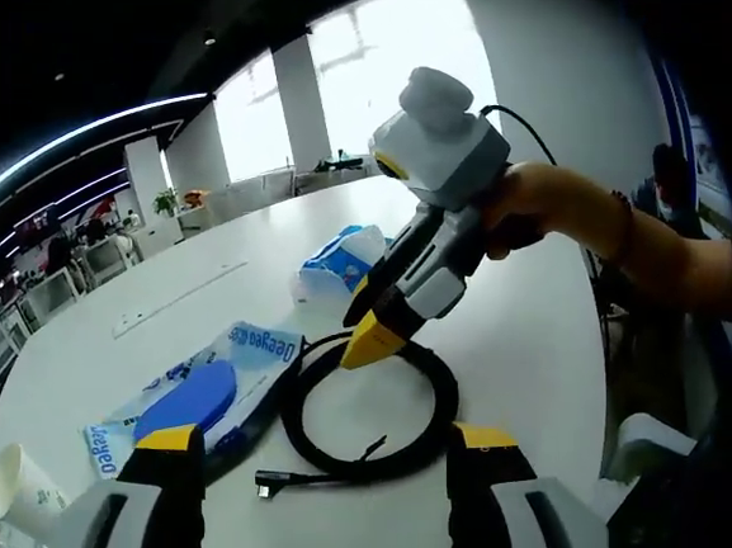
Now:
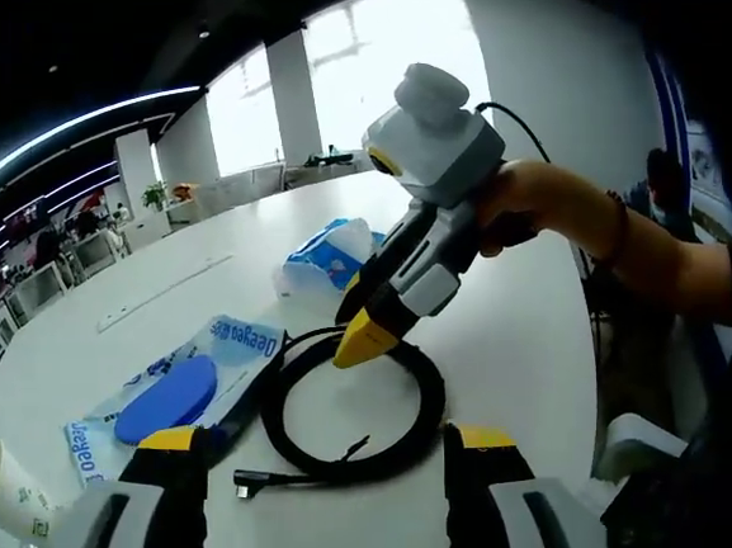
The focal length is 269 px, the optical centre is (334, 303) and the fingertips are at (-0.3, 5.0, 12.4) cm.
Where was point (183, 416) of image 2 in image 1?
[204, 419]
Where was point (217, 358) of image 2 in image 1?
[236, 363]
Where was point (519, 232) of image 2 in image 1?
[526, 235]
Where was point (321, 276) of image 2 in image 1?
[337, 281]
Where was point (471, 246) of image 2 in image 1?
[477, 249]
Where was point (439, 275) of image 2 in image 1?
[445, 278]
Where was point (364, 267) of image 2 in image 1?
[372, 270]
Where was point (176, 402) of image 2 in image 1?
[197, 406]
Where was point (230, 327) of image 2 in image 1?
[247, 333]
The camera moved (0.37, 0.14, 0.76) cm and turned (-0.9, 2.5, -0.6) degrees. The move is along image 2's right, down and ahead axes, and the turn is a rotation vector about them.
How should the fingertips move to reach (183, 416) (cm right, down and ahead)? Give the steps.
In image 1: (204, 419)
Lens distortion: too large to triangulate
Depth by eye ~ 15.8 cm
Right of the camera ~ -10.8 cm
Down from the camera ~ 8.1 cm
From the fingertips = (right, down, depth) - fingertips = (-10.8, 8.1, 15.8) - (-0.3, 5.0, 12.4) = (-10.5, 3.1, 3.4) cm
Between the fingers? no
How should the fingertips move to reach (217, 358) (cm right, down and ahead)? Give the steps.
In image 1: (236, 363)
Lens distortion: small
Without the rotation = (236, 363) rotated by (0.9, -2.5, 0.6) degrees = (222, 358)
Parallax in x = 222 - 217 = 5 px, too small to triangulate
Depth by eye ~ 22.3 cm
Right of the camera ~ -10.6 cm
Down from the camera ~ 5.0 cm
From the fingertips = (right, down, depth) - fingertips = (-10.6, 5.0, 22.3) - (-0.3, 5.0, 12.4) = (-10.3, 0.0, 9.9) cm
Between the fingers? no
